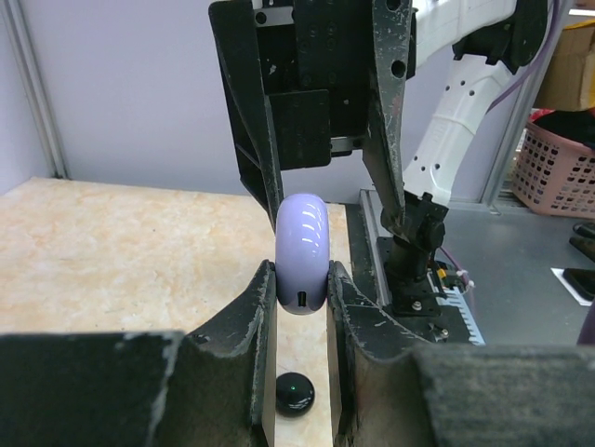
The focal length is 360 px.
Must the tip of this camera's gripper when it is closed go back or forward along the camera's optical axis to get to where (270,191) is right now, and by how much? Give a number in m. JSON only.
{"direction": "forward", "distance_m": 0.026}

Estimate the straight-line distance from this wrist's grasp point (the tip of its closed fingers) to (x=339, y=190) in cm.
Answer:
73.4

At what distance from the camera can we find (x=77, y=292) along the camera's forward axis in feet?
1.676

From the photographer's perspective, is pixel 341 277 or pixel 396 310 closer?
pixel 341 277

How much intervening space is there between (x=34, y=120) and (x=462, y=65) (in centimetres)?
86.5

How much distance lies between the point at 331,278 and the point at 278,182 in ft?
0.222

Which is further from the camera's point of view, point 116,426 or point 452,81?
point 452,81

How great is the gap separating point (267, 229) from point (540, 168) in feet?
2.014

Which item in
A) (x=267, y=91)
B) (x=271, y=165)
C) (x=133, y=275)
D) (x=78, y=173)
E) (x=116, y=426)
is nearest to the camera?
(x=116, y=426)

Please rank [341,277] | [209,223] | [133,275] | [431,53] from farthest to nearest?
[209,223], [133,275], [431,53], [341,277]

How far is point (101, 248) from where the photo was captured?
60.3 centimetres

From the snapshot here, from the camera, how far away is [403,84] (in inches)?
7.24

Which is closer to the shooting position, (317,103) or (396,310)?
(317,103)

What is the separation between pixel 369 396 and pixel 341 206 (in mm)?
751

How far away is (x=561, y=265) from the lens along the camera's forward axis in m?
0.650

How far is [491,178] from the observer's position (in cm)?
82.0

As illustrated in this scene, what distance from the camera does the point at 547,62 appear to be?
685mm

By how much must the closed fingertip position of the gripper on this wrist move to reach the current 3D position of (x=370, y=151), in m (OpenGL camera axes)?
(0.039, 0.061, -0.061)

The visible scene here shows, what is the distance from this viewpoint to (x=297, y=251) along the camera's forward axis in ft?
0.412

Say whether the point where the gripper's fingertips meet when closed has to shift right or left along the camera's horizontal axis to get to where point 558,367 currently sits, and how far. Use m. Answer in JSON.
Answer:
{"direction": "right", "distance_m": 0.022}

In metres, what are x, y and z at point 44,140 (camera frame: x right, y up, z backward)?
(-0.591, 0.191, -0.822)

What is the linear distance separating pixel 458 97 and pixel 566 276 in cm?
38.4

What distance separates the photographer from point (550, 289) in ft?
1.936

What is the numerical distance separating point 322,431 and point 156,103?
718mm

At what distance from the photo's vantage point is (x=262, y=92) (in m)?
0.182

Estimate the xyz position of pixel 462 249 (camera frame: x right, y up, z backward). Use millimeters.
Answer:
(301, -47, -680)

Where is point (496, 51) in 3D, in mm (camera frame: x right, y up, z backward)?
(234, 207, -432)
